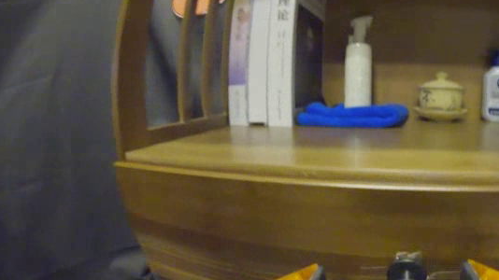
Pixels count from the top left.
**Question:** does point (338, 234) exceed 20in in distance from the camera
**Answer:** No

**Question:** Between the white pump bottle near (358, 66) and point (425, 240), what's closest to the camera?
**Answer:** Point (425, 240) is in front.

**Question:** If you measured straight from point (338, 234) to the white pump bottle near (358, 66) with a ruler, what would you get? [inches]
**Answer:** Approximately 17in.

**Question:** I want to know how far point (483, 248) is from the camera. [inches]
**Answer:** 5in.

**Question:** Estimate the depth separation of point (338, 4) relative to point (366, 225). [inches]
**Answer:** Looks like 16in.

**Question:** From this vantage point, how far off is point (285, 62)? [inches]
**Answer:** It's 18in away.

**Question:** camera to point (390, 99) distance pls
[inches]
**Answer:** The depth is 21in.

